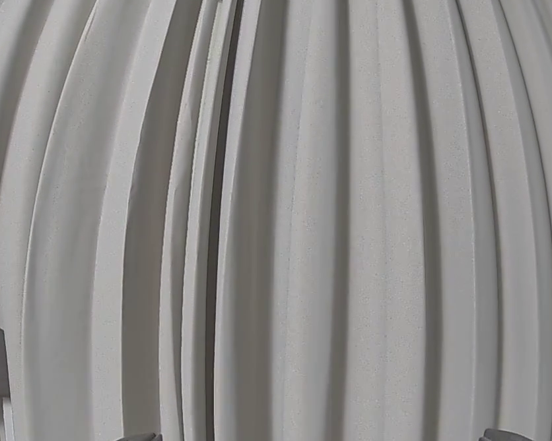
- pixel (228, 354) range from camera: 63.2 cm
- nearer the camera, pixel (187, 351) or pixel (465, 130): pixel (187, 351)
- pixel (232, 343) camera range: 64.8 cm
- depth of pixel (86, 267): 74.4 cm
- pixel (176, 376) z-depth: 62.0 cm
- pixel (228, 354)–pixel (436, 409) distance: 49.2 cm
